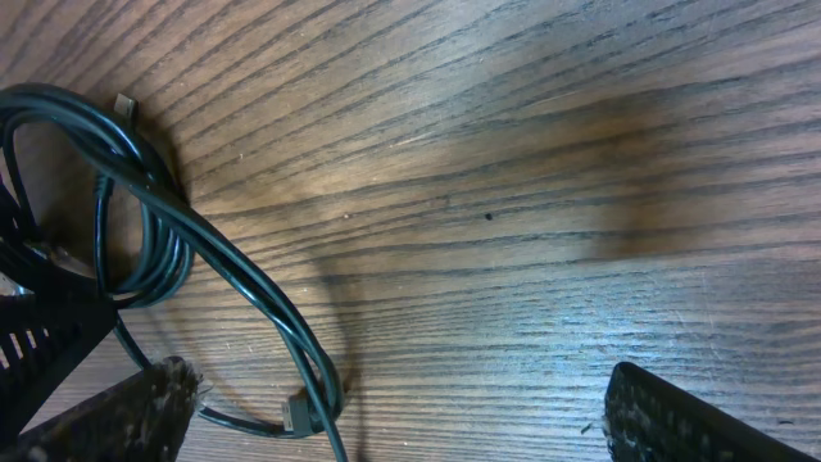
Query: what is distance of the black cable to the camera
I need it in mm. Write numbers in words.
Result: One hundred thirty-six millimetres.
